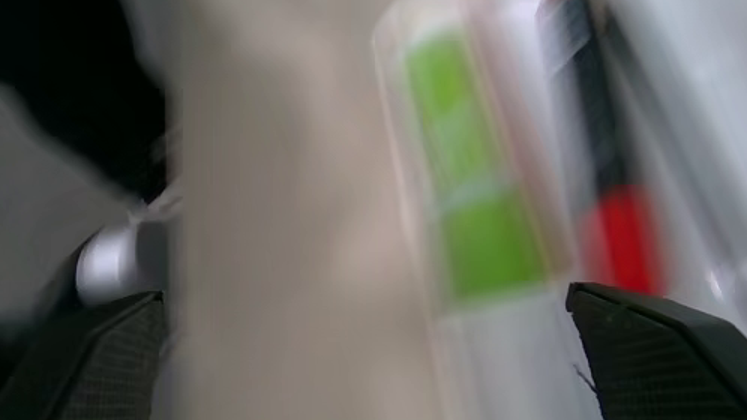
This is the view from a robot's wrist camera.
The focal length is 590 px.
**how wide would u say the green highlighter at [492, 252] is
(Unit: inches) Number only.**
1.0

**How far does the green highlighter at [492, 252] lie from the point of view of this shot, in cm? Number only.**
18.1

